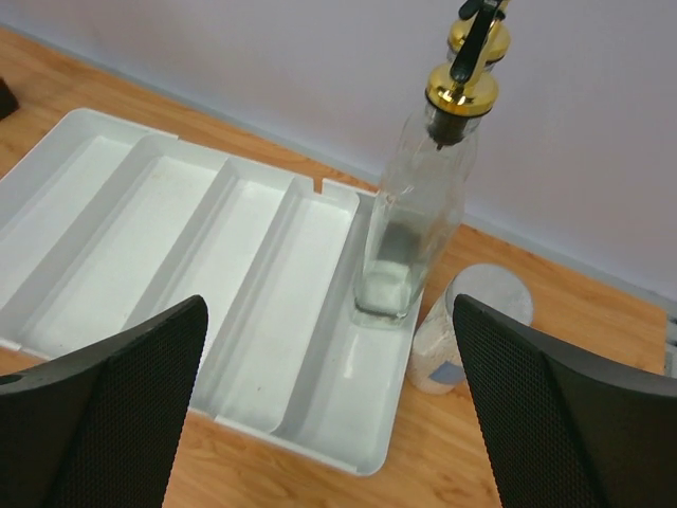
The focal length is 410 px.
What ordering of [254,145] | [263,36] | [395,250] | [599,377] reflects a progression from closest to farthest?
[599,377] → [395,250] → [263,36] → [254,145]

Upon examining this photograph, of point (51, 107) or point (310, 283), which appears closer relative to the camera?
point (310, 283)

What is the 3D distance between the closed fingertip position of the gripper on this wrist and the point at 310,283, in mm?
282

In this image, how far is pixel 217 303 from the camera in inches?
16.07

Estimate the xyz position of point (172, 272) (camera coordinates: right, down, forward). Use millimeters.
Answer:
(-164, 21, 417)

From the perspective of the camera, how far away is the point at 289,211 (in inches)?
18.57

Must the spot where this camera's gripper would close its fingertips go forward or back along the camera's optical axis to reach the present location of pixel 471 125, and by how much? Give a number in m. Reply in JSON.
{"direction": "forward", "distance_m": 0.058}

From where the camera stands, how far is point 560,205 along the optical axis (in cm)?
45.2

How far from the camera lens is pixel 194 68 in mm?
532

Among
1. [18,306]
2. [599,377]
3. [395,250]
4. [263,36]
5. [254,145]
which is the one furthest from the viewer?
[254,145]

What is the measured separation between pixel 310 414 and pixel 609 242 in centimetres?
38.0

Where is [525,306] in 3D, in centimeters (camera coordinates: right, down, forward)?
(12.8, 3.6, 27.2)

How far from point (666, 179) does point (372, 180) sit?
0.306 metres

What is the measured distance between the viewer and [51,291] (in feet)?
1.295

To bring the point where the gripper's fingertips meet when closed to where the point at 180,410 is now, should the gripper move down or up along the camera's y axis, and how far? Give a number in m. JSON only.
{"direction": "down", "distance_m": 0.027}

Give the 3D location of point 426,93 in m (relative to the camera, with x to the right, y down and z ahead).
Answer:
(0.047, -0.080, 0.207)

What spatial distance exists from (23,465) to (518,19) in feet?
1.320

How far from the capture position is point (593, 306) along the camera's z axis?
0.448 m

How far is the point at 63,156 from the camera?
478 mm

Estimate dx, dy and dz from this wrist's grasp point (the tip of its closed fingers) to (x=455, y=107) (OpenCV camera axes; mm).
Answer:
(60, -90, 49)

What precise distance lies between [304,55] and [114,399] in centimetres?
43.6

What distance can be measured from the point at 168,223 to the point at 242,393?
0.674ft

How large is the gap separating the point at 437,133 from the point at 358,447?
0.886 feet

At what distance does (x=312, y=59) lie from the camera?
17.56 inches

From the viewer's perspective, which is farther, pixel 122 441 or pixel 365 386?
pixel 365 386

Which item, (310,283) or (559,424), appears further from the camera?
(310,283)

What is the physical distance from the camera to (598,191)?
0.417 meters
